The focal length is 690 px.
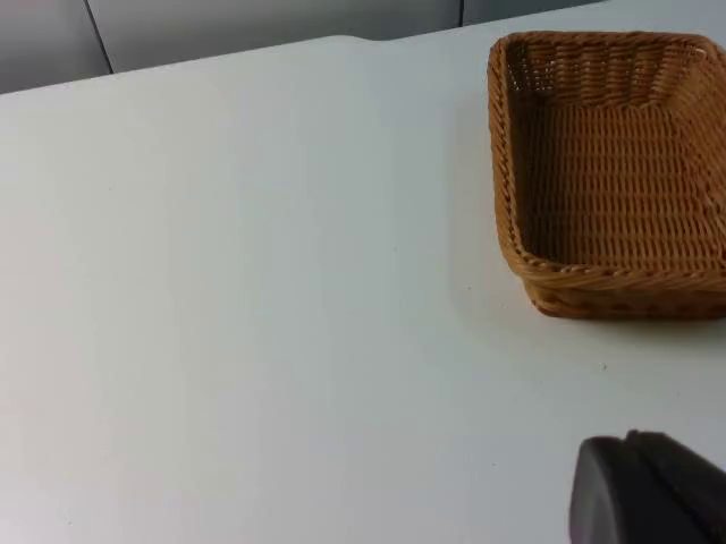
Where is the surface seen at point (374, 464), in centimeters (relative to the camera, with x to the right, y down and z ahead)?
(0.5, 10.9, 42.3)

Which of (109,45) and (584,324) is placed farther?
(109,45)

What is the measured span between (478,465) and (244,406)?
0.15 metres

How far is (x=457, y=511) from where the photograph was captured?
401 mm

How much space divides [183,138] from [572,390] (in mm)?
415

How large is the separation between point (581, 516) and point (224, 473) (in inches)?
13.59

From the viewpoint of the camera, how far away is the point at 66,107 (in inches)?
27.28

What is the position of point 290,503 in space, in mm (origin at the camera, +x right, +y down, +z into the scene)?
(-45, 129, 410)

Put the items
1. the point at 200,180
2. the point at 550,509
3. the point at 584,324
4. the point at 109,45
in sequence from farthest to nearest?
the point at 109,45 > the point at 200,180 > the point at 584,324 > the point at 550,509

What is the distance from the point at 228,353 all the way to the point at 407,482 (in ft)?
0.51

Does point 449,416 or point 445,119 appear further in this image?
point 445,119

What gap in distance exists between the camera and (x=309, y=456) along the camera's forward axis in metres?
0.43

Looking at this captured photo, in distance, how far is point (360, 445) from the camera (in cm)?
43.1

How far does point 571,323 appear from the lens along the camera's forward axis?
18.99 inches

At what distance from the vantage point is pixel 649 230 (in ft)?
1.75

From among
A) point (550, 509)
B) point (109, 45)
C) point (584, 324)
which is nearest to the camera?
point (550, 509)

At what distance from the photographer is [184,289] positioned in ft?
1.72

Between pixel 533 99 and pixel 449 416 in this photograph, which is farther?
pixel 533 99

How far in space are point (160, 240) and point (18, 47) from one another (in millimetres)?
339

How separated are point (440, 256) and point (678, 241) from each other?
177 mm

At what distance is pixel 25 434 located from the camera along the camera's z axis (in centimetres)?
45.2

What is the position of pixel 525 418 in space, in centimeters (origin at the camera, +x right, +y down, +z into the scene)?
(9.9, 8.4, 43.7)

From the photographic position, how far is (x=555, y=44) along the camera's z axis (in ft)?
2.01
